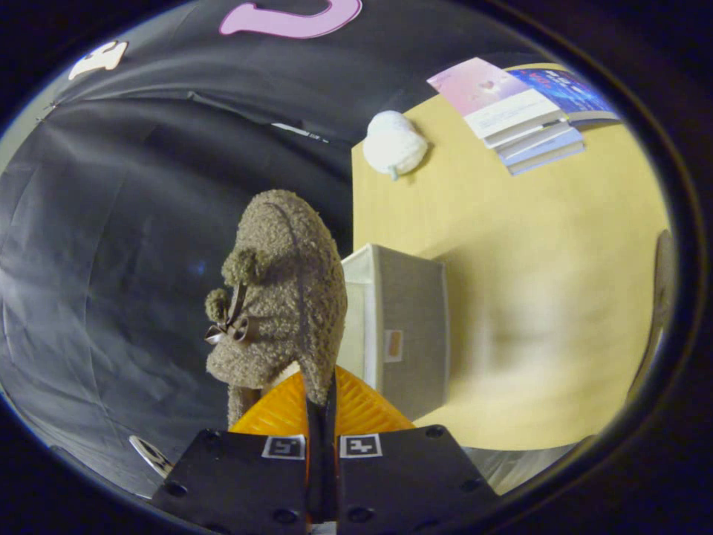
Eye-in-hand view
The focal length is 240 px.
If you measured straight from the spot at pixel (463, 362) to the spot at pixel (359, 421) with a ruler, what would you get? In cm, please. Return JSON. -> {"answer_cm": 30.0}
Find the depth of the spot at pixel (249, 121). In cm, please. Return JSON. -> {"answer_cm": 58.5}
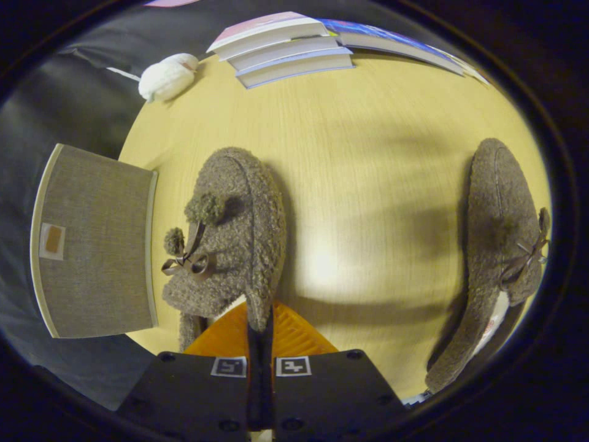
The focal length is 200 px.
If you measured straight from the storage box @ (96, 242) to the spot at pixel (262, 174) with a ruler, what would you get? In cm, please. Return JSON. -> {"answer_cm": 20.9}
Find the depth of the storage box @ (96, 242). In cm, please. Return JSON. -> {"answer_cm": 14.3}
